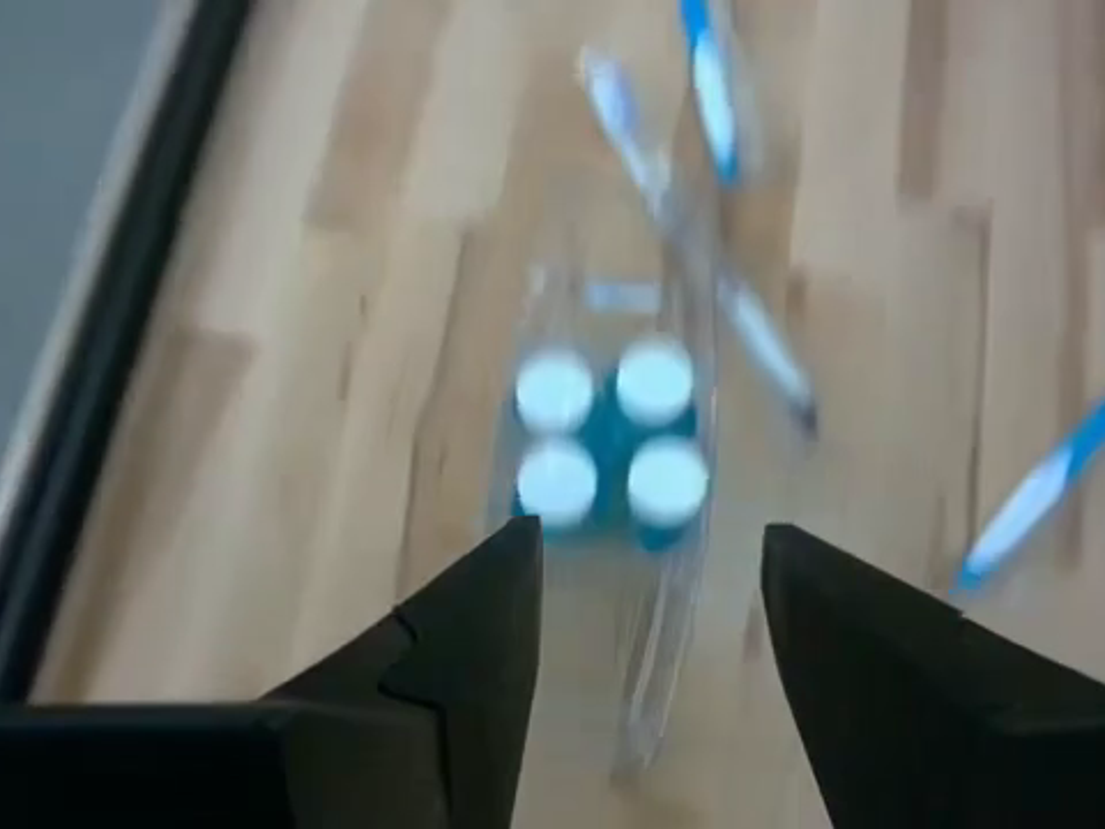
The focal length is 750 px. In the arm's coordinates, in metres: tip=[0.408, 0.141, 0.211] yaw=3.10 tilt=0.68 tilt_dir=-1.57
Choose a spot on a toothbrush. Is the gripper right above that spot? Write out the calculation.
Toothbrush: pixel (1057, 473)
Spot straight below the gripper: (631, 631)
Offset right in the image ~ 0.176 m
Offset up in the image ~ 0.061 m
Image right, in the arm's axes = (cos(yaw), sin(yaw)) = (cos(3.10), sin(3.10)) = (-0.999, 0.042)
Image up, in the arm's axes = (-sin(yaw), cos(yaw)) = (-0.042, -0.999)
Move = offset right * image right + offset up * image up = 0.176 * (-0.999, 0.042) + 0.061 * (-0.042, -0.999) = (-0.178, -0.054) m
Goal = tip + move = (0.408, 0.141) + (-0.178, -0.054) = (0.230, 0.087) m
Distance to move = sqrt((-0.178)**2 + (-0.054)**2) = 0.186 m
Lined up (within 0.02 m)? 0.186 >= 0.02, so no
